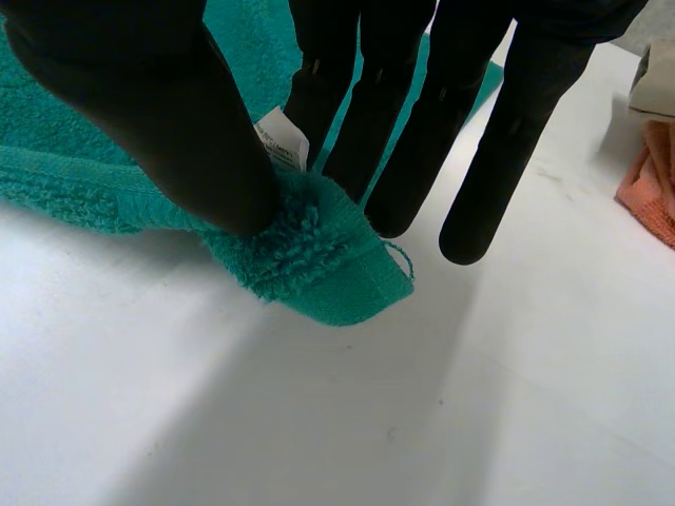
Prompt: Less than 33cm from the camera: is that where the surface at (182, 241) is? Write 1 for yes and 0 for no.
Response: 1

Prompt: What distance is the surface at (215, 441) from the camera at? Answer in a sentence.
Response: The surface at (215, 441) sits about 12.9cm away.

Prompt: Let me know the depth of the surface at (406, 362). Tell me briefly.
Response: Looks like 16.2cm.

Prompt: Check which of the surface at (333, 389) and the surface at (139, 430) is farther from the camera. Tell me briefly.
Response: The surface at (333, 389), by depth.

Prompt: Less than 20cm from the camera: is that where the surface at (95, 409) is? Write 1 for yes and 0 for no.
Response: 1

